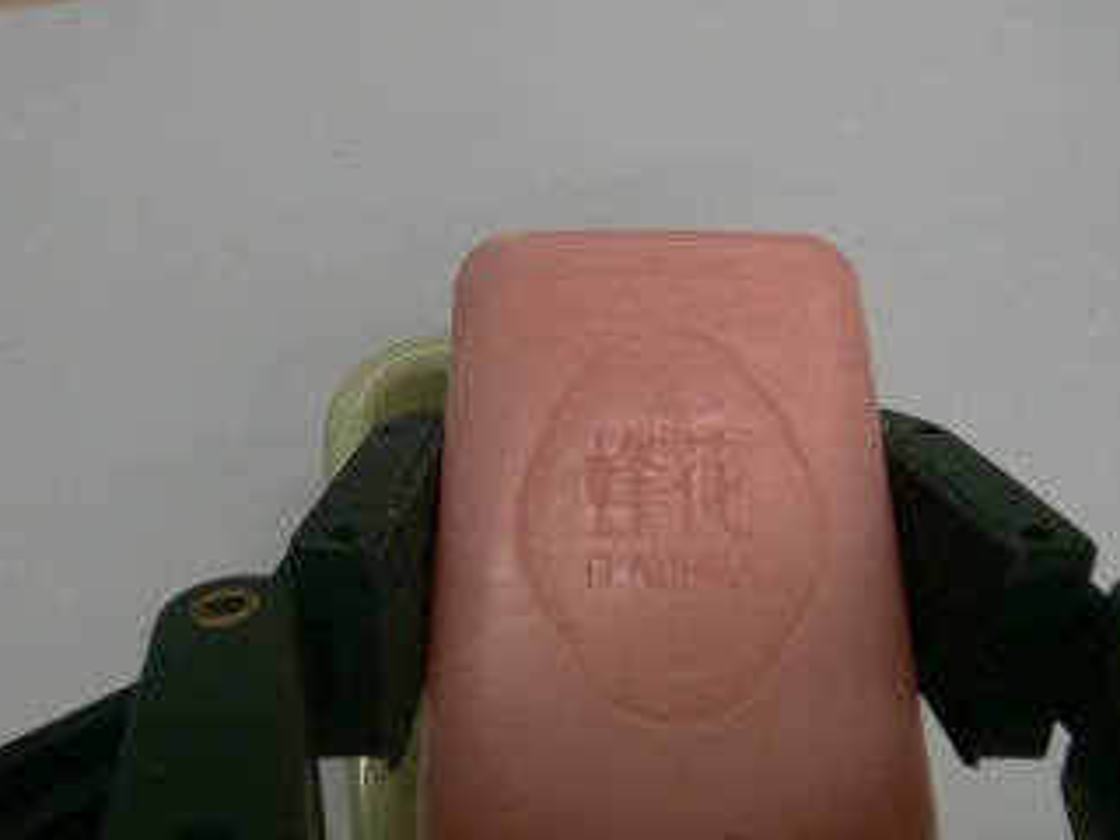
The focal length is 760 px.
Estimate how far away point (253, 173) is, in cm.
21.2
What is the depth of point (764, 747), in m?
0.072
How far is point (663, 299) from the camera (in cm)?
8.8
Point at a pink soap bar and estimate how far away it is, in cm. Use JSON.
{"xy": [670, 677], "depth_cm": 7.4}
